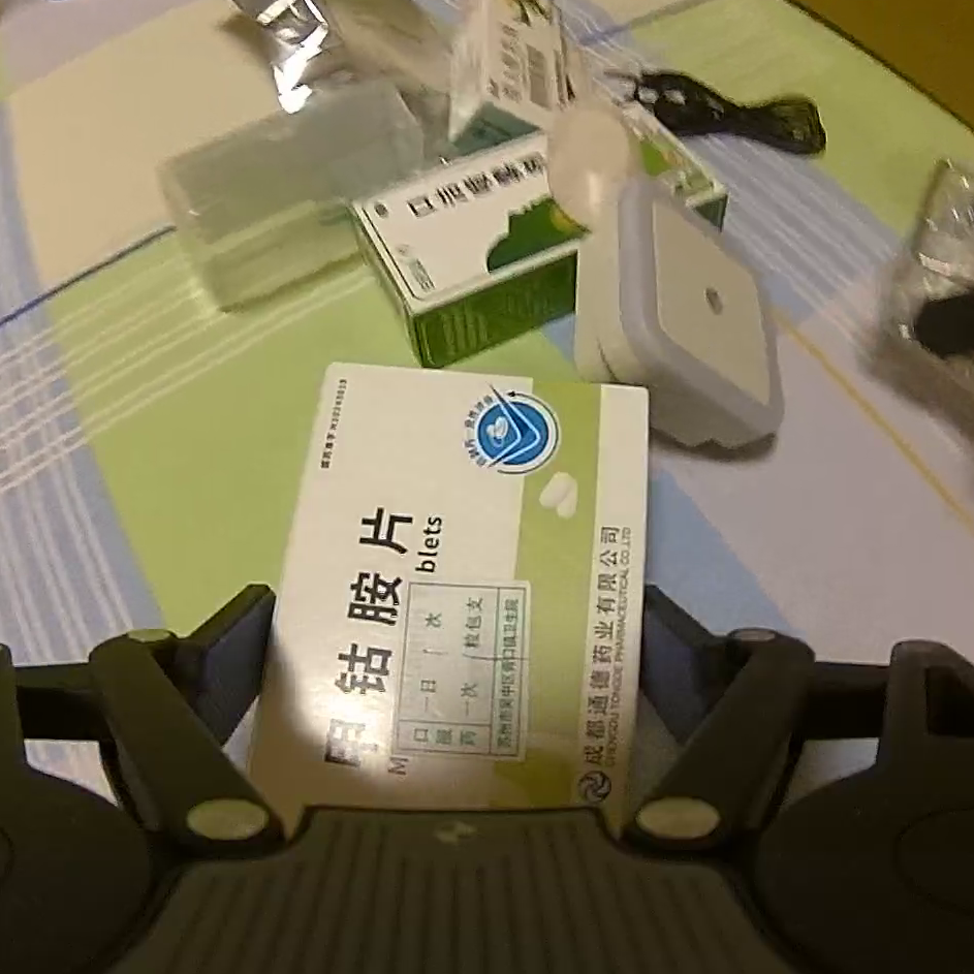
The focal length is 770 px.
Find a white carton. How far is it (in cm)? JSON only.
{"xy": [463, 571], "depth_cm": 14.3}
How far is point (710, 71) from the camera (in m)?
0.321
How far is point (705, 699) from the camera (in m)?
0.104
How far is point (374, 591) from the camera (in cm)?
14.2
